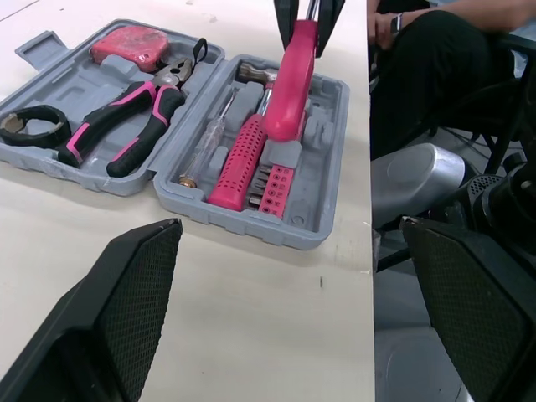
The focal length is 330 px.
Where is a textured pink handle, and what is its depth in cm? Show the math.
Pixel: (281, 119)
Endpoints: (277, 77), (309, 84)
Size in the image = sqrt((309 - 277)**2 + (84 - 77)**2) = 33 px
Physical size ~ 1.9 cm
Distance = focal length * physical size / size in the image = 330 * 1.9 / 33 = 19.0 cm
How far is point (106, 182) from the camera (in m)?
0.207
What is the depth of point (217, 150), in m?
0.251
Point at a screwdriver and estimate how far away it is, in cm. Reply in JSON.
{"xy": [205, 148], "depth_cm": 24.4}
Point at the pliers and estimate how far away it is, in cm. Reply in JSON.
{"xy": [161, 92], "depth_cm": 26.9}
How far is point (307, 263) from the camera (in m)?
0.214
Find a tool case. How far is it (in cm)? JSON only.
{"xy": [71, 84], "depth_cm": 27.2}
